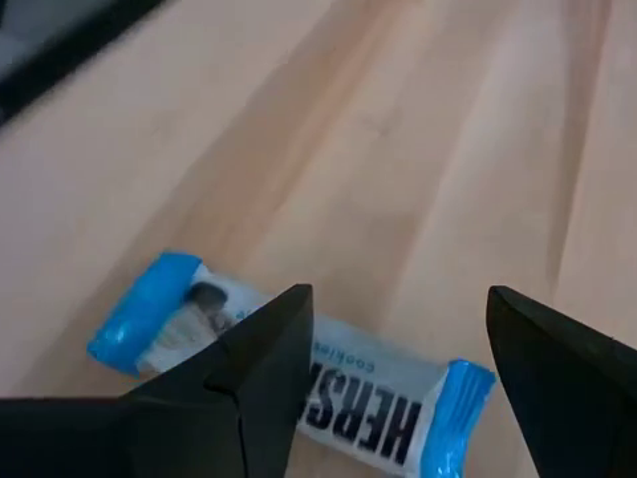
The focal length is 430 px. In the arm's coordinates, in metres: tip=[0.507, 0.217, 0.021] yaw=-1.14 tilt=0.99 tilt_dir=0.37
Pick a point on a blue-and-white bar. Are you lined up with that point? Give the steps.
Blue-and-white bar: pixel (362, 404)
Where the gripper would land if it went straight down: (403, 333)
Error right in the image ≈ -0.011 m
Error up in the image ≈ -0.022 m
Image right, in the arm's axes = (cos(yaw), sin(yaw)) = (cos(-1.14), sin(-1.14)) = (0.418, -0.909)
Image up, in the arm's axes = (-sin(yaw), cos(yaw)) = (0.909, 0.418)
Move = error right × image right + error up × image up = -0.011 × (0.418, -0.909) + (-0.022) × (0.909, 0.418) = (-0.025, 0.001) m
Target = tip + move = (0.507, 0.217) + (-0.025, 0.001) = (0.482, 0.218) m
Length of the move = √((-0.025)² + 0.001²) = 0.025 m
Lined up (within 0.02 m)? 0.025 ≥ 0.02, so no
